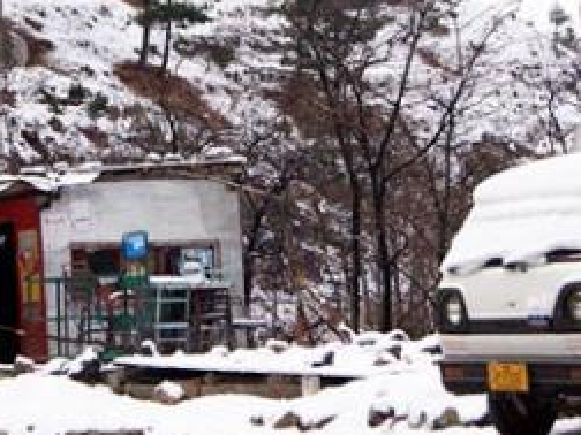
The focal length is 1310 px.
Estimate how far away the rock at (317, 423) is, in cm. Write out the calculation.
Endpoints: (298, 427), (335, 417)
Real size ≈ 38.0 cm
Size in pixels = sqrt((335 - 298)^2 + (427 - 417)^2) = 38 px
Distance from the camera = focal length * real size / size in pixels = 1310 * 38.0 / 38 = 1310.0 cm
